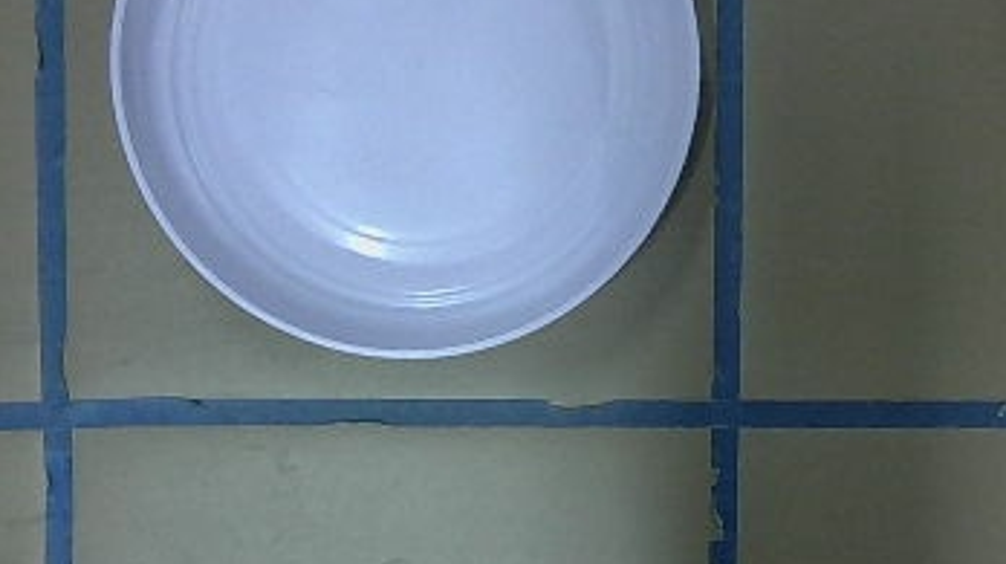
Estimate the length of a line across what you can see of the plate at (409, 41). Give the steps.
Physical span ≈ 20.2 cm
Edges: (111, 63), (698, 63)
Apparent span = 698 − 111 = 587 px
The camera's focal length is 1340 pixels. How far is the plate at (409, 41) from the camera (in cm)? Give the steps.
Depth = focal length × physical span ÷ apparent span = 1340 × 20.2 ÷ 587 = 46.1 cm
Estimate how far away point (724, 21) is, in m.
0.487
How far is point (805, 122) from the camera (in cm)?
49.0
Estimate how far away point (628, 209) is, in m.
0.472
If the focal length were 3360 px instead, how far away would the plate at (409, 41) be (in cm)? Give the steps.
Depth = focal length × physical span ÷ apparent span = 3360 × 20.2 ÷ 587 = 115.6 cm
